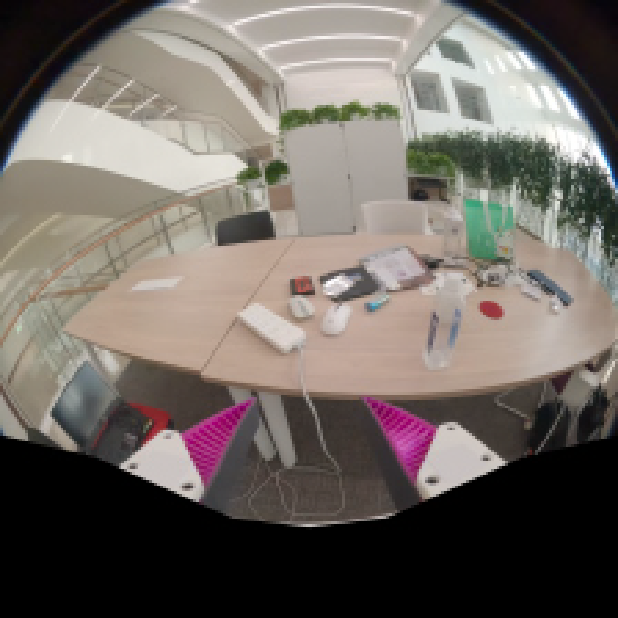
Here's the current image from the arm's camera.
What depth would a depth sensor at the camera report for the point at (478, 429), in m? Roughly 1.13 m
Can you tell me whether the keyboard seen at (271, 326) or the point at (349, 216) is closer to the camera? The keyboard seen at (271, 326)
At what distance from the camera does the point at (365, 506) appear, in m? Roughly 0.94 m
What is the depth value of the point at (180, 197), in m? Roughly 3.39 m
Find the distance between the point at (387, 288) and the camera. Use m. Roughly 0.76 m
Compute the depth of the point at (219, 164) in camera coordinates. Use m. Roughly 4.27 m
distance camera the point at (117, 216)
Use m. Roughly 2.53 m
